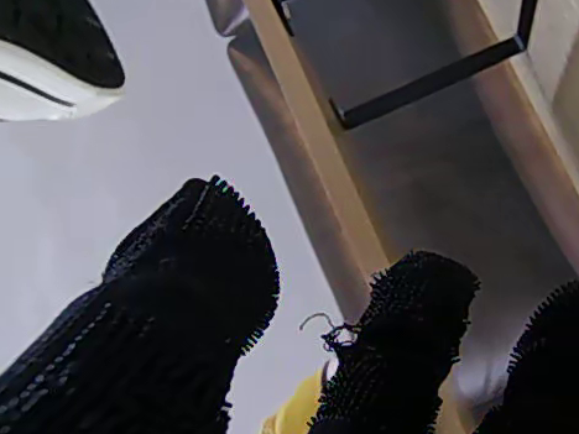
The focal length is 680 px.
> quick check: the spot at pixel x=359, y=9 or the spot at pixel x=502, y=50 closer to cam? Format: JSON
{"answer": "spot at pixel x=502, y=50"}
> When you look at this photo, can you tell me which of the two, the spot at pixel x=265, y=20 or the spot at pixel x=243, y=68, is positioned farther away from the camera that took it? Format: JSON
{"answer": "spot at pixel x=243, y=68"}
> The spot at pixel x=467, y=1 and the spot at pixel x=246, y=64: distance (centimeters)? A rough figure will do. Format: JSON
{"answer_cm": 20}
